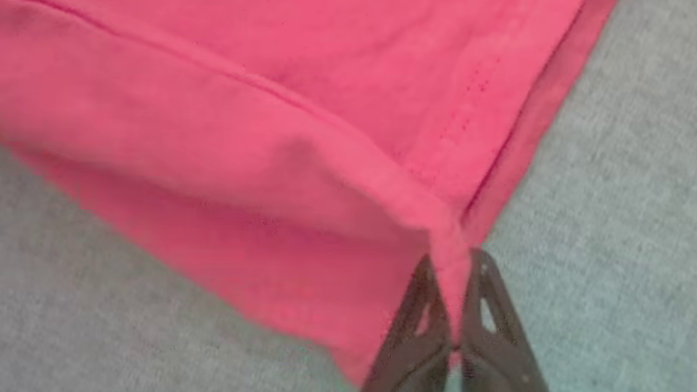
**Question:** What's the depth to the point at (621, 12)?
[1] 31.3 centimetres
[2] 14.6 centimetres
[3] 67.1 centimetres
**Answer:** 2

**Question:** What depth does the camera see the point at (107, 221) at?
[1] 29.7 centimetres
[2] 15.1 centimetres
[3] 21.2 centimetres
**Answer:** 2

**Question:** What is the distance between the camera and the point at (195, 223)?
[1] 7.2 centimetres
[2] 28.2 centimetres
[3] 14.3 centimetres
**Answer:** 3

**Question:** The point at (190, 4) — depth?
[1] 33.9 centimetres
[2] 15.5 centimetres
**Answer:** 2

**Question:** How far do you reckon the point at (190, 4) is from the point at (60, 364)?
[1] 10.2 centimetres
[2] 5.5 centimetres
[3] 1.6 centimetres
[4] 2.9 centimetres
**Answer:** 1

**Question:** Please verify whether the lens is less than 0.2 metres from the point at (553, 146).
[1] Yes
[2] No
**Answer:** 1

